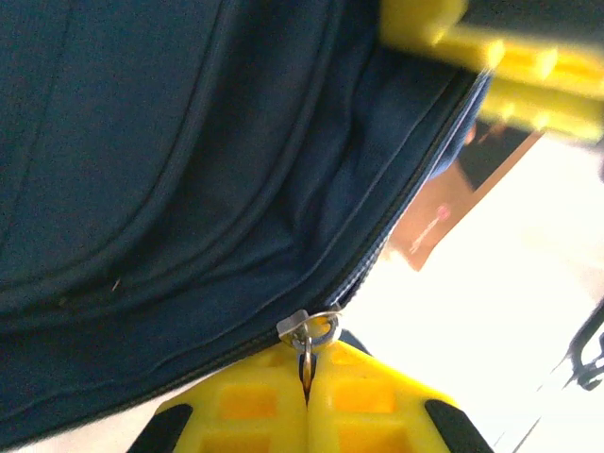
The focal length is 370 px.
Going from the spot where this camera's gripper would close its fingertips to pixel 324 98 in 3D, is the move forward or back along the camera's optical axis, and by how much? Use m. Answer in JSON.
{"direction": "forward", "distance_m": 0.025}

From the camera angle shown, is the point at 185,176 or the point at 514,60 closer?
the point at 514,60

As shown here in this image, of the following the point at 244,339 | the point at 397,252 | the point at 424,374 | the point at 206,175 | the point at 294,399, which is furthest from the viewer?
the point at 424,374

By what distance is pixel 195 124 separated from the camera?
102 mm

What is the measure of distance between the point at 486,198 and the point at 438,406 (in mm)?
217

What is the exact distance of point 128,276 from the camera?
3.98 inches

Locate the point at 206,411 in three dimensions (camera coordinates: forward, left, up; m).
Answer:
(0.062, 0.016, -0.031)

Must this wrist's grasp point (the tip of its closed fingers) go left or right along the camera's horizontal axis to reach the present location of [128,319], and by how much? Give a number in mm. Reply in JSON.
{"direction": "left", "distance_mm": 49}

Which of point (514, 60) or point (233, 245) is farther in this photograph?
point (233, 245)

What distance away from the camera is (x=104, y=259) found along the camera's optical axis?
96 millimetres

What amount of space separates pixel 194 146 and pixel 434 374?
224 millimetres

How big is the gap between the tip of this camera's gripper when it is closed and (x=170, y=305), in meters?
0.041

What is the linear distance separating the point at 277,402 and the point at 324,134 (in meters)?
0.079

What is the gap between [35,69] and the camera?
0.091 m

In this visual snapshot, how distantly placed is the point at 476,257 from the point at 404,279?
0.065m

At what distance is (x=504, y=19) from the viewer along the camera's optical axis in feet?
0.222

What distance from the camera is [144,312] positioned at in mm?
102

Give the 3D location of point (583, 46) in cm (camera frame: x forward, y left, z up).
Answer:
(6.2, -4.8, 3.0)

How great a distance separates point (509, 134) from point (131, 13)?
8.14 inches

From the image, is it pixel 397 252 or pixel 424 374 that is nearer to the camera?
pixel 397 252

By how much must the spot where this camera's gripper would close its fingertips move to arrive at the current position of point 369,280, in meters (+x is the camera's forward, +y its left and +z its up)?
(0.117, -0.036, 0.004)

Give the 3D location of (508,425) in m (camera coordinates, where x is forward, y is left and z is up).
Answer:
(0.301, -0.169, -0.163)

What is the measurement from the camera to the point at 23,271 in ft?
0.295

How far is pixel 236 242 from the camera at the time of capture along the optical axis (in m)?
0.109

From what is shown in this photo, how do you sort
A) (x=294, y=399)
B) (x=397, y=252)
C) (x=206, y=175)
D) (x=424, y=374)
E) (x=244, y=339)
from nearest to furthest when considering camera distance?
(x=294, y=399) → (x=244, y=339) → (x=206, y=175) → (x=397, y=252) → (x=424, y=374)

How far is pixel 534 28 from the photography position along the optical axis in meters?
0.065

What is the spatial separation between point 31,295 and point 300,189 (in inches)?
2.97
